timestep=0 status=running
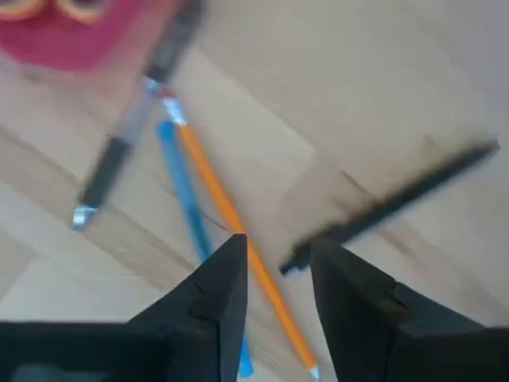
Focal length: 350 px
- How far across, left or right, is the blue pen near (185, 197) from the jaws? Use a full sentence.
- The horizontal offset in the image from the tool tip to the blue pen near (185, 197) is 4.4 centimetres to the left.
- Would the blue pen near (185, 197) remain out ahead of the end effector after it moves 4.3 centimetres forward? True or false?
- True.
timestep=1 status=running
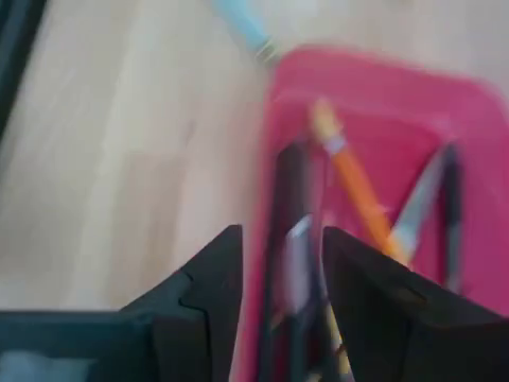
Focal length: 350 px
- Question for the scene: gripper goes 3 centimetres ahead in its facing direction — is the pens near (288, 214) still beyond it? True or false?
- True.
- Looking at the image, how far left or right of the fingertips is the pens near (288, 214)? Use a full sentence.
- With respect to the gripper tips, the lateral displacement of the pens near (288, 214) is 1.1 centimetres to the right.
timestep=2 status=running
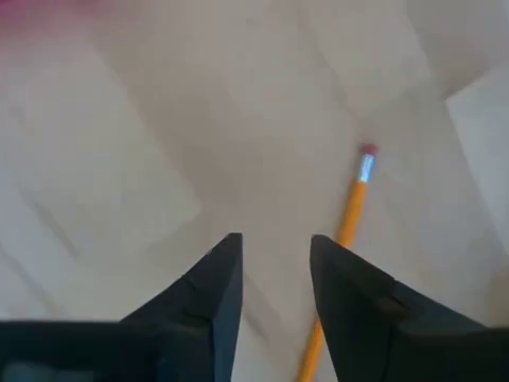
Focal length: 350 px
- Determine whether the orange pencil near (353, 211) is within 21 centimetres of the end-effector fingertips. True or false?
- True.
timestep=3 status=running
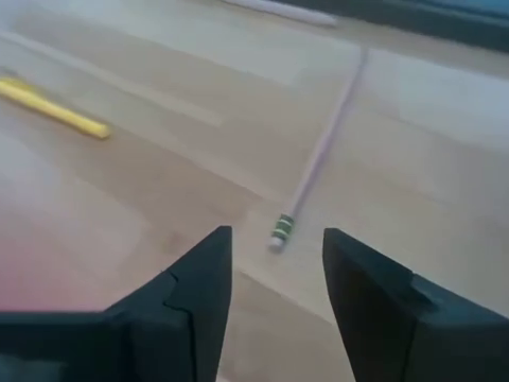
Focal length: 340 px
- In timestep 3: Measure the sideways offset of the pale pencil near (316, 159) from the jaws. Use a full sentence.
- The off-center distance of the pale pencil near (316, 159) from the gripper centerline is 3.5 centimetres to the right.
